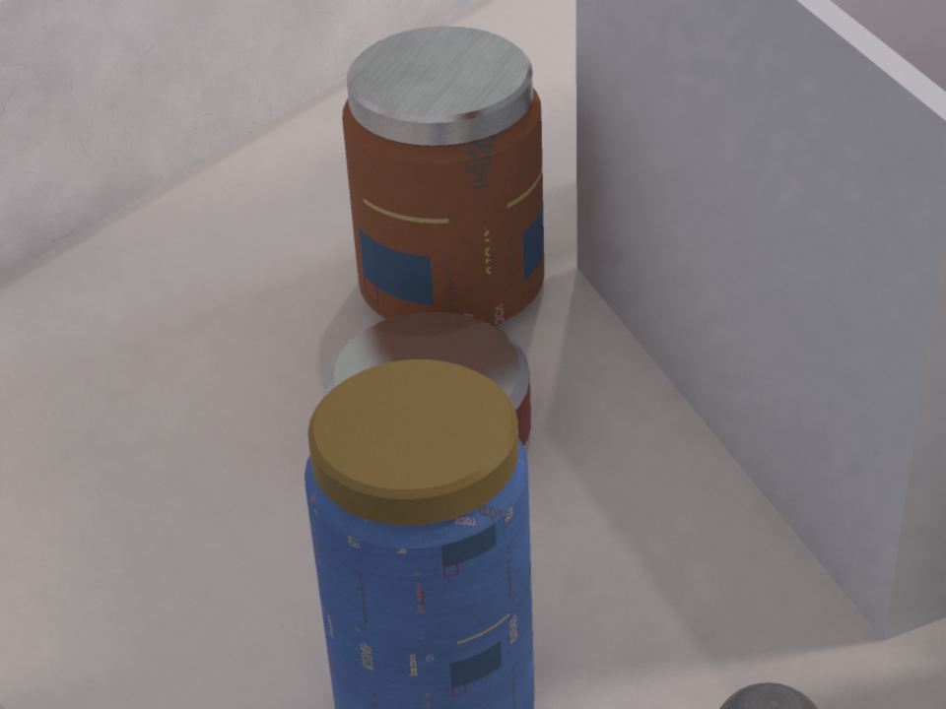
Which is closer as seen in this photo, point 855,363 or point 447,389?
point 447,389

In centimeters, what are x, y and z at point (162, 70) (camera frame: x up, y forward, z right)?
(14.0, 89.6, -15.4)

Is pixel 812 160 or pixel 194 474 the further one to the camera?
pixel 194 474

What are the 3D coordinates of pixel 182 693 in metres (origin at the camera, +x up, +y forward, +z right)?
(-0.124, 0.664, -0.106)

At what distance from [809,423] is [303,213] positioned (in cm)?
32.3

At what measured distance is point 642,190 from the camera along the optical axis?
0.760m

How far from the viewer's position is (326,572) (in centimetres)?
58.0

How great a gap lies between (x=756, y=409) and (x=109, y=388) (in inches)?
11.25

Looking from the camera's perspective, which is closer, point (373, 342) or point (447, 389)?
point (447, 389)

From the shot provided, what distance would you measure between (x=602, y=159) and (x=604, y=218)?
0.030 metres

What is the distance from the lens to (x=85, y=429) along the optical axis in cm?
78.1

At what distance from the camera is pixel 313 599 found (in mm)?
698

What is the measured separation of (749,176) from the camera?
666 millimetres

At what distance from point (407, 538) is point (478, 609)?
1.60 inches

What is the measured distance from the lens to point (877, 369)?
24.31 inches

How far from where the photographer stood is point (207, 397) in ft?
2.607

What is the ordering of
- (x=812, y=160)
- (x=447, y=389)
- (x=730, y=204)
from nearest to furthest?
(x=447, y=389) → (x=812, y=160) → (x=730, y=204)

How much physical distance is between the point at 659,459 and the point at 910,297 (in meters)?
0.189

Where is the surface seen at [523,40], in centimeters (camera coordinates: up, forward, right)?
(17.8, 102.8, 2.9)

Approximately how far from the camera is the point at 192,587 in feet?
2.314

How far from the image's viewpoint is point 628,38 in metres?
0.731

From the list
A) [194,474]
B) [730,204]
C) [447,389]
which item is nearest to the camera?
[447,389]

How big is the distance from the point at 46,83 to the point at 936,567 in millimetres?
459
